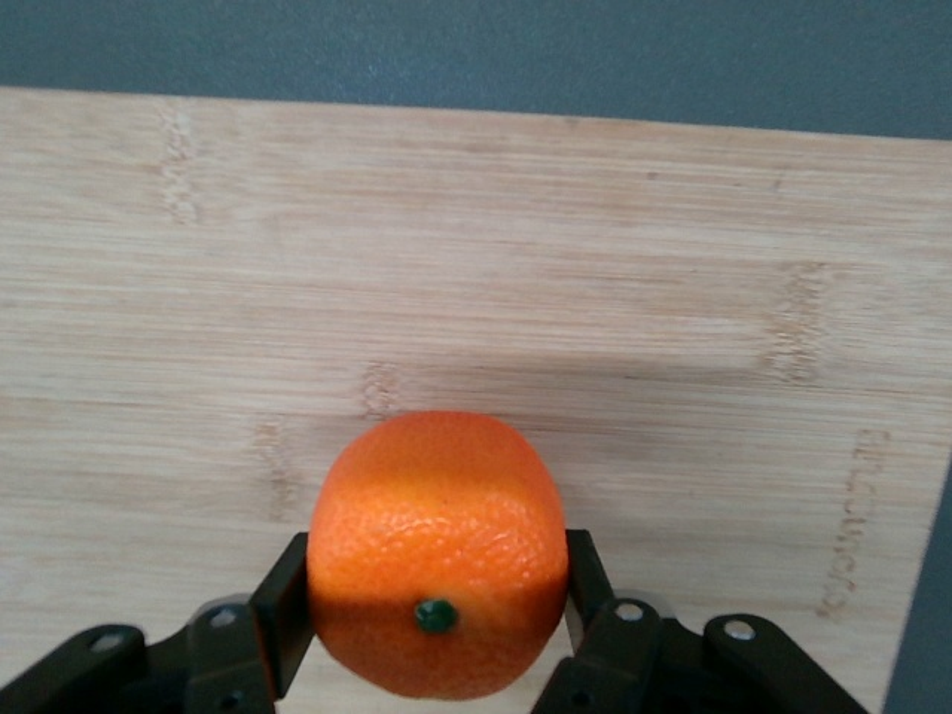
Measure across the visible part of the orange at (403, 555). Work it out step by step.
True size: about 5.9 cm
Opposite edges: (307, 555), (567, 555)
Apparent size = 567 - 307 = 260 px
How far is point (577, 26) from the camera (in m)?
0.16
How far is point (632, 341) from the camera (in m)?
0.17
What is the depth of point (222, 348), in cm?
17.6
